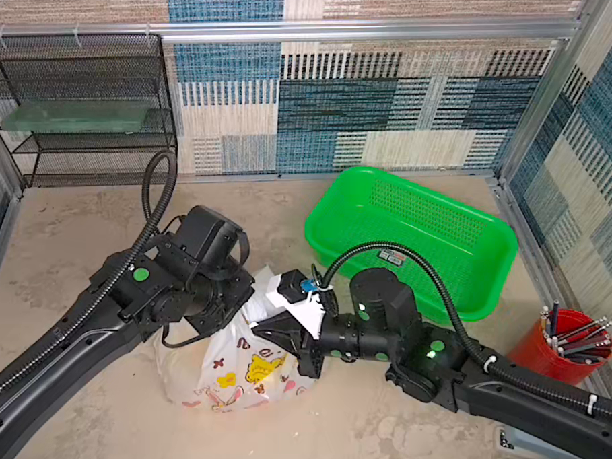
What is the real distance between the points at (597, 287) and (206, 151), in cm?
85.0
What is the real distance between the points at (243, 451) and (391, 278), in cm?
42.9
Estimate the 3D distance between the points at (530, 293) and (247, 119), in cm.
69.7
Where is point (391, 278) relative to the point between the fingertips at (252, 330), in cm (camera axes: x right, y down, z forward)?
16.0, -8.7, -12.9
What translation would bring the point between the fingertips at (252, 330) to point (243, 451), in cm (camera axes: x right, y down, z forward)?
-1.3, 22.2, 11.4
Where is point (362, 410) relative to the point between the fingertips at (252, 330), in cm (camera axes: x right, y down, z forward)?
19.1, 16.8, 15.0
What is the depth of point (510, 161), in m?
1.230
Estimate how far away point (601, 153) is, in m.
0.945
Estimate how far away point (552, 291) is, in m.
1.082
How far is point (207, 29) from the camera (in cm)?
98.0
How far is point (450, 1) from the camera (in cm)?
94.6
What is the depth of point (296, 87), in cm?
109.2
